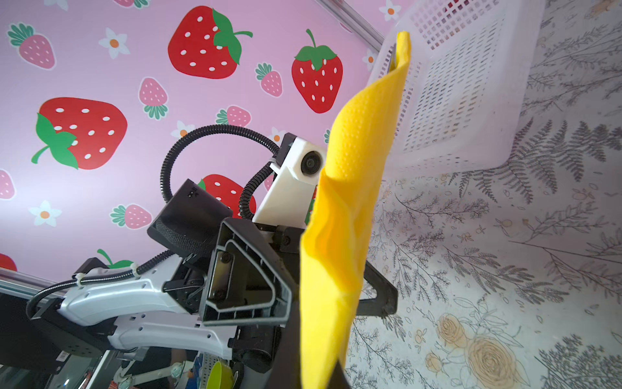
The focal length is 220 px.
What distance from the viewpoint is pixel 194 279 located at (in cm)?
25.6

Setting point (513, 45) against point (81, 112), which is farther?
point (81, 112)

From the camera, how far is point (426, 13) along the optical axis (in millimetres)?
421

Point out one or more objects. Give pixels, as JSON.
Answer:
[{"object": "napkin", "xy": [350, 202]}]

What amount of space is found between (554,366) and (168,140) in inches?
30.04

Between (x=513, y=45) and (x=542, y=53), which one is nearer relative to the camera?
(x=513, y=45)

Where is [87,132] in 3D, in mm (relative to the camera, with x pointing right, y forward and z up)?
(-559, 552, 137)

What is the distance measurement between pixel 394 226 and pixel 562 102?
238mm

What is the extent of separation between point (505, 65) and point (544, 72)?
0.435ft

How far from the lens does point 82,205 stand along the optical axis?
0.571 metres

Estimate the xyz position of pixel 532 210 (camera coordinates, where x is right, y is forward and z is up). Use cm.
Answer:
(22.5, 21.7, -1.9)

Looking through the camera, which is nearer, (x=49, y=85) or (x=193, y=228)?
(x=193, y=228)

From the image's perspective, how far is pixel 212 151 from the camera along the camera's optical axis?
0.631m

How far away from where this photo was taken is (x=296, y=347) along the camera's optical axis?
6.7 centimetres

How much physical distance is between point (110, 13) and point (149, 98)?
192mm

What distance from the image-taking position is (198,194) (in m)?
0.222

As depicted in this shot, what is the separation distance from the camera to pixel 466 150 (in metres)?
0.208

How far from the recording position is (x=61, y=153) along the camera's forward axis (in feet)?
1.784
